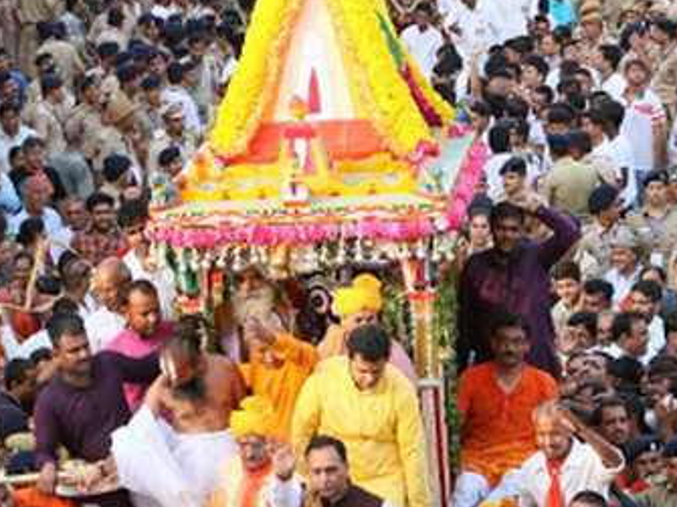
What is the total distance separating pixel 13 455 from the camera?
1150cm

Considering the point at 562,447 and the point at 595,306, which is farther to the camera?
the point at 595,306

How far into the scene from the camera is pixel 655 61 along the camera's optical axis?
19925mm

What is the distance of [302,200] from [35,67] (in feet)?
35.1

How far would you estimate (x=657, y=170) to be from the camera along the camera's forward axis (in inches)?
660

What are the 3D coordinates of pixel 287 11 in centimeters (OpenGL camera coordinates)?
(-24, 113, -1155)

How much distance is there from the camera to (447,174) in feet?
37.8

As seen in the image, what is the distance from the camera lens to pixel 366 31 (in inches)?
453

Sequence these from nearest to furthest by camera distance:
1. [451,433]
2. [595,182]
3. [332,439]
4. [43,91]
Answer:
[332,439] → [451,433] → [595,182] → [43,91]

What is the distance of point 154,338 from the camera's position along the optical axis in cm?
1132

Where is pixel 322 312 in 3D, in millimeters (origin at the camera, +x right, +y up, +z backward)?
(-77, -281, -11851)

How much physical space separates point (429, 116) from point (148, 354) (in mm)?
1926

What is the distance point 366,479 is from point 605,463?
1088 mm

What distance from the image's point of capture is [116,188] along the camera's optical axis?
57.1 ft

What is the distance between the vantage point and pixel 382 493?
1056cm

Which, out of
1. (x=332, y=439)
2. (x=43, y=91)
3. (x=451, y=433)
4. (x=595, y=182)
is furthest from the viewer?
(x=43, y=91)

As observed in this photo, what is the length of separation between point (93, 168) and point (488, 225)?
681 cm

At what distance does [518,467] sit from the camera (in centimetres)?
1177

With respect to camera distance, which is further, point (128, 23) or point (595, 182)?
point (128, 23)

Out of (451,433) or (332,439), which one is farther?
(451,433)

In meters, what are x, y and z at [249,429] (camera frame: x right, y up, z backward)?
(-0.36, -0.71, -10.03)

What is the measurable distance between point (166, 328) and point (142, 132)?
318 inches

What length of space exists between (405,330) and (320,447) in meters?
1.72
